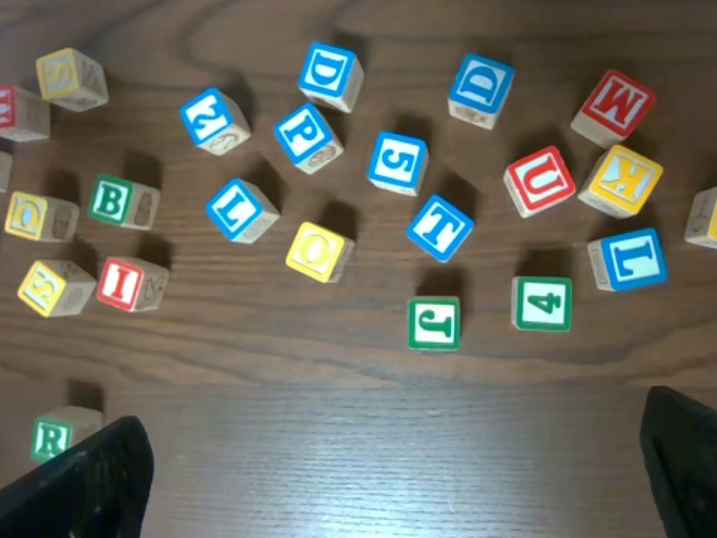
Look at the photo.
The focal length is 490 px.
The yellow cube @ <625, 178> measures 3.4cm across.
Measured from the camera, the farther of the wooden cube @ <73, 87> and the yellow cube @ <625, 178> is the wooden cube.
